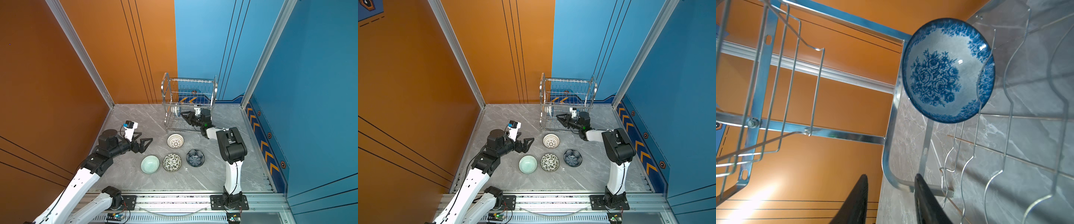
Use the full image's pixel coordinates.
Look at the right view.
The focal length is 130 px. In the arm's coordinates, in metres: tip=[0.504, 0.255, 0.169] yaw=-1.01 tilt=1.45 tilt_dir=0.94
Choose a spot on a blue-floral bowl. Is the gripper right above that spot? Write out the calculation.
Blue-floral bowl: pixel (946, 71)
Going straight down, the gripper lands at: (1033, 195)
Gap right in the image ≈ 0.022 m (as if seen from straight overhead; perspective puts the point's pixel left of the landing spot)
Gap up in the image ≈ 0.143 m
Image right, in the arm's axes = (cos(yaw), sin(yaw)) = (cos(-1.01), sin(-1.01)) = (0.532, -0.847)
Image up, in the arm's axes = (-sin(yaw), cos(yaw)) = (0.847, 0.532)
Move = gap right × image right + gap up × image up = 0.022 × (0.532, -0.847) + 0.143 × (0.847, 0.532) = (0.133, 0.057) m
Target = tip + move = (0.504, 0.255) + (0.133, 0.057) = (0.637, 0.312) m
Length of the move = √(0.133² + 0.057²) = 0.145 m
Lined up (within 0.02 m)? 0.145 ≥ 0.02, so no
